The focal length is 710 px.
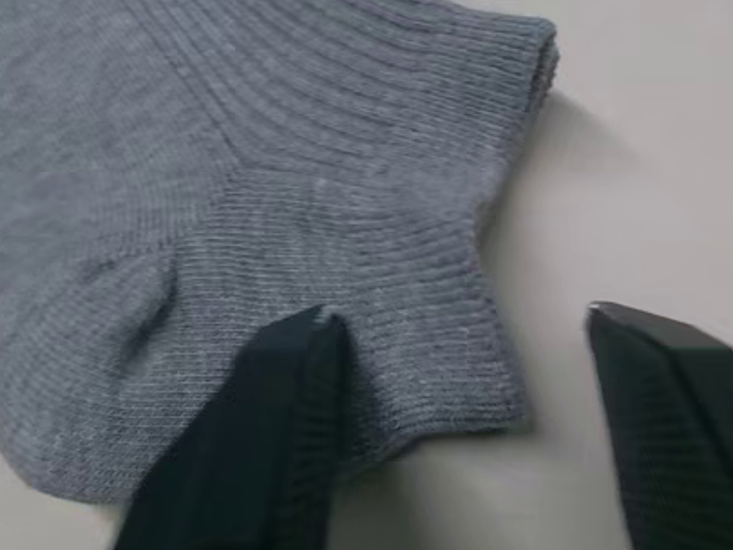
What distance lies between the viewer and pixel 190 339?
10.3cm

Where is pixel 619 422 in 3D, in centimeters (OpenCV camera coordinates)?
(3.2, 1.9, 8.8)

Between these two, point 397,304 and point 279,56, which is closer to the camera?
point 397,304

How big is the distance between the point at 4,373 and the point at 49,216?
3.1 cm

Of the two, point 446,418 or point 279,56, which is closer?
point 446,418

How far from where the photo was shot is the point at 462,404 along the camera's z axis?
0.311 feet

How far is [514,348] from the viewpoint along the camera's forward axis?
10.8 cm

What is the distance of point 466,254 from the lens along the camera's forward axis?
10.0cm

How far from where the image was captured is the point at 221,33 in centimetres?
13.7

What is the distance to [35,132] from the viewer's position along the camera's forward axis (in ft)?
0.436

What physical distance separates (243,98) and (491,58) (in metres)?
0.045

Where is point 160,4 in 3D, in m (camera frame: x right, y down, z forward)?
(-0.041, -0.054, 0.143)

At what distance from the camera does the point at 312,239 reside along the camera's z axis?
0.109m

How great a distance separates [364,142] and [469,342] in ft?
0.134

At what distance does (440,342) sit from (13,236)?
75 millimetres

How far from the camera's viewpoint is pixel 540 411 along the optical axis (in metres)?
0.102

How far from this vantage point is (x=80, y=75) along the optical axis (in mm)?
136

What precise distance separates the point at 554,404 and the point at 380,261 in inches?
1.29

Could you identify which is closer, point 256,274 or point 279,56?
point 256,274

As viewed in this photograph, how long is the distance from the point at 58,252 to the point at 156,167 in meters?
0.022

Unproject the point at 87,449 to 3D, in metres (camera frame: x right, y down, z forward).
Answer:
(-0.036, 0.023, 0.095)
